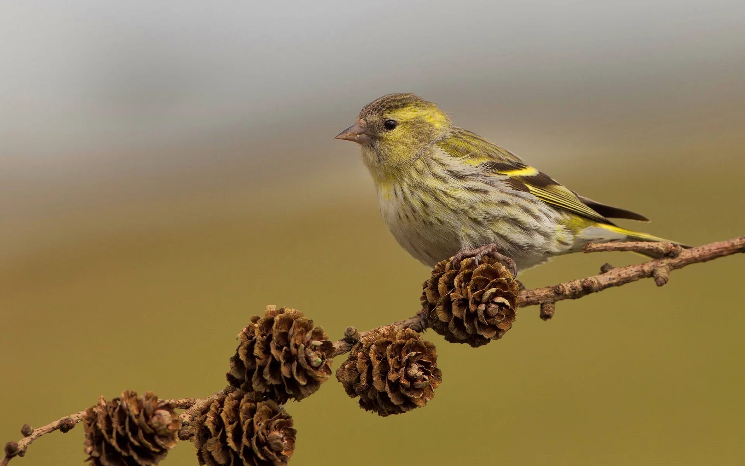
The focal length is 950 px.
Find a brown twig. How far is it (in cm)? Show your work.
Position in the image: (417, 320)
Opposite edges: (5, 450), (740, 236)
Span in the image = √((740 − 5)² + (450 − 236)²) = 766 px
Actual span ≈ 23.1 cm
Distance from the camera = focal length × actual span / span in the image = 950 × 23.1 / 766 = 28.6 cm
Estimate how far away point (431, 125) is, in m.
0.380
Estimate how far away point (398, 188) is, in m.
0.352
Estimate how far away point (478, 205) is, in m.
0.345
